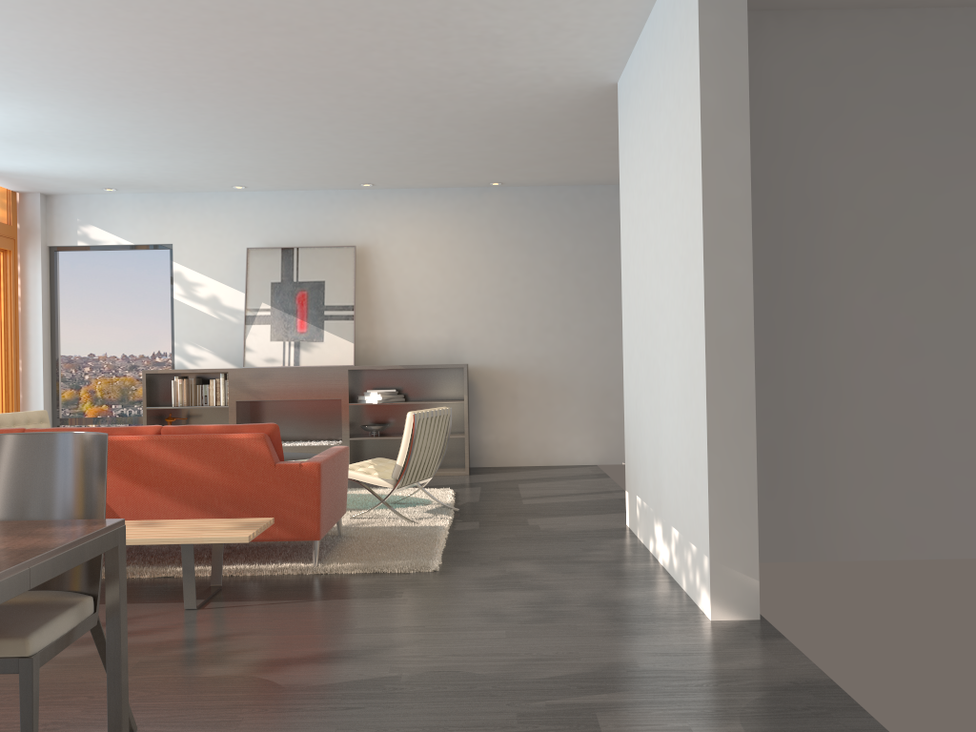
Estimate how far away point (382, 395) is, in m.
9.006
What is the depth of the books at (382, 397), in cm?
901.6
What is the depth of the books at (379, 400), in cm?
901.5
